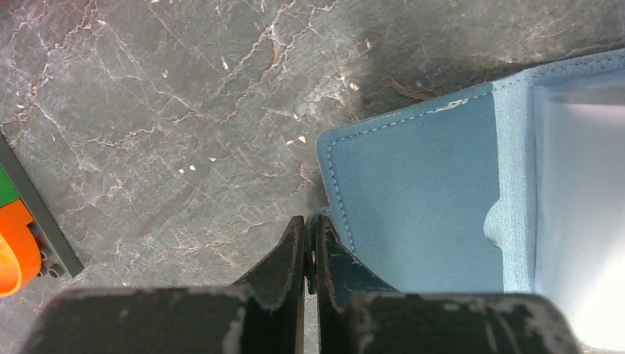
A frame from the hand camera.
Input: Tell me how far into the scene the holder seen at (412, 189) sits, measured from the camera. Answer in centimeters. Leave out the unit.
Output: 13.2
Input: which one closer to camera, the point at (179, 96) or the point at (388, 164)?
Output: point at (388, 164)
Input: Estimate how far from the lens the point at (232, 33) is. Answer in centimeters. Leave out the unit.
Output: 13.4
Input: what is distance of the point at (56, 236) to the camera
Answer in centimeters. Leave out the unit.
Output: 22.1
